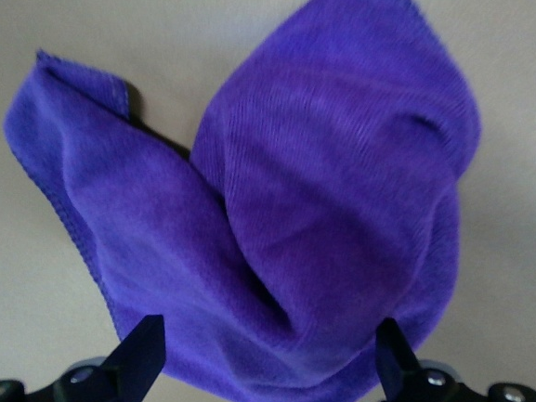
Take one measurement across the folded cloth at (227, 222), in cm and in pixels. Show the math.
Actual size: about 18.4 cm
Edges: (84, 260), (472, 159)
Size in pixels = sqrt((472 - 84)^2 + (260 - 159)^2) = 401 px
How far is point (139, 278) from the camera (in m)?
0.152
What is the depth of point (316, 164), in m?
0.118
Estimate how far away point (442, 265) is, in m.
0.142
